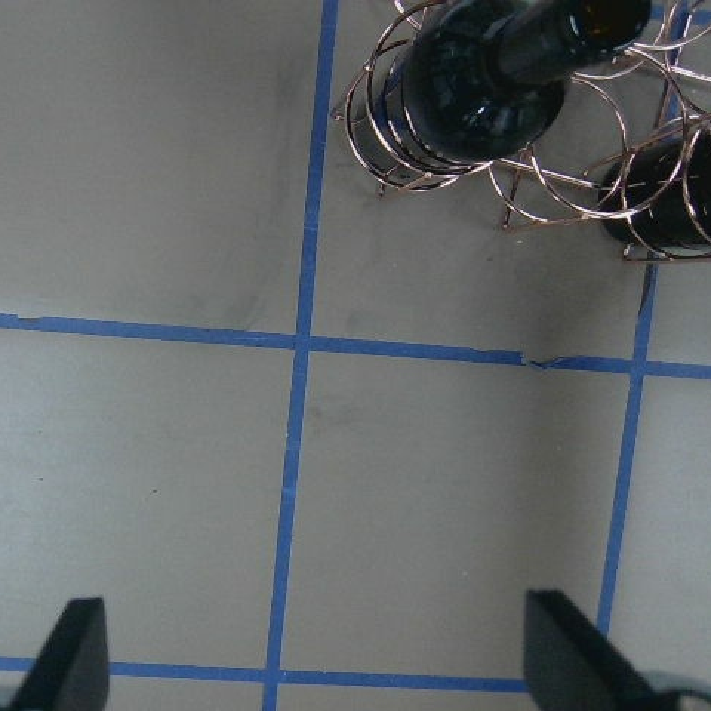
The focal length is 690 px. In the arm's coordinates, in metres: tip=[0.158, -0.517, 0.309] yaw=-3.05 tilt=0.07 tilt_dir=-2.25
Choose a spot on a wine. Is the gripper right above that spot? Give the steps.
Wine: pixel (665, 228)
Spot straight below the gripper: (257, 421)
Error right in the image ≈ 0.234 m
Error up in the image ≈ 0.119 m
Image right, in the arm's axes = (cos(yaw), sin(yaw)) = (cos(-3.05), sin(-3.05)) = (-0.996, -0.091)
Image up, in the arm's axes = (-sin(yaw), cos(yaw)) = (0.091, -0.996)
Move = error right · image right + error up · image up = 0.234 · (-0.996, -0.091) + 0.119 · (0.091, -0.996) = (-0.222, -0.140) m
Target = tip + move = (0.158, -0.517) + (-0.222, -0.140) = (-0.064, -0.657) m
Length of the move = √((-0.222)² + (-0.140)²) = 0.262 m
Lined up (within 0.02 m)? 0.262 ≥ 0.02, so no
